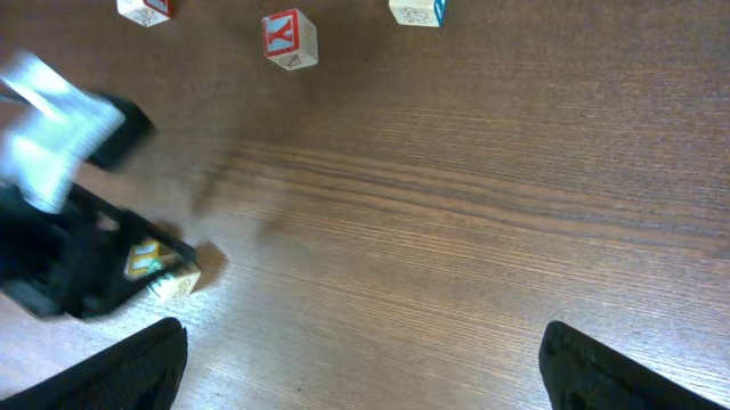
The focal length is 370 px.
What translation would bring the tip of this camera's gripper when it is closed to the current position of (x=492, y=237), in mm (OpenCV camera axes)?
(90, -11, 161)

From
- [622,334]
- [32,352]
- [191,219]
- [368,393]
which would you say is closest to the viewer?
[622,334]

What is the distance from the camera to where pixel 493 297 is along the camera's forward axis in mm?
256

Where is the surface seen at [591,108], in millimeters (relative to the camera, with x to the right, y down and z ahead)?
(148, -61, 236)

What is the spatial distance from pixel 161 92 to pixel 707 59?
42.0cm

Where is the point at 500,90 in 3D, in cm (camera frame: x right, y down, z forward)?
(9.5, -7.8, 25.4)

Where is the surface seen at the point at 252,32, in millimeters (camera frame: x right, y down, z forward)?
(-94, -149, 319)

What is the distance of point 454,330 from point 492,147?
0.13 metres

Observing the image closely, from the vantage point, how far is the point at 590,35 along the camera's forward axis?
23.6 centimetres

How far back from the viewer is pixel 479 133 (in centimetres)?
25.8

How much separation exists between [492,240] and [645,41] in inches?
6.10

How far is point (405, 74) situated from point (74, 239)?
236 millimetres

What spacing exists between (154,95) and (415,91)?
0.26 meters

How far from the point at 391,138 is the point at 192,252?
0.20m

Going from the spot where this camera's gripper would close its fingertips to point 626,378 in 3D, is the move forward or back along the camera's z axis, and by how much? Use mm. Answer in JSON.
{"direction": "back", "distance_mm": 29}

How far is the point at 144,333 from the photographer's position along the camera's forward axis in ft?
0.27

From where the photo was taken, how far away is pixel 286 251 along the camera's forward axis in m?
0.31

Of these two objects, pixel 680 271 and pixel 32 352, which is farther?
pixel 32 352

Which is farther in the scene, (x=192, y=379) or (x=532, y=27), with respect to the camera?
(x=192, y=379)

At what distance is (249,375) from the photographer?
321 mm

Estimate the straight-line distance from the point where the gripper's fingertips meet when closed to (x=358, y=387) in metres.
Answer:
0.22

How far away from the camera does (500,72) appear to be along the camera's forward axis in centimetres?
25.4

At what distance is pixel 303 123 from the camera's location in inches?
11.92

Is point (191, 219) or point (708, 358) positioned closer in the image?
point (708, 358)

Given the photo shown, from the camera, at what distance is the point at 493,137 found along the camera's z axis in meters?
0.26

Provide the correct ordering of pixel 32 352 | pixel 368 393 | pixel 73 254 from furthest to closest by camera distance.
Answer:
pixel 32 352 → pixel 368 393 → pixel 73 254

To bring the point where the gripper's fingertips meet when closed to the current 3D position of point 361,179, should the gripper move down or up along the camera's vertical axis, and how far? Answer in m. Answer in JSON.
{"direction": "up", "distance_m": 0.054}
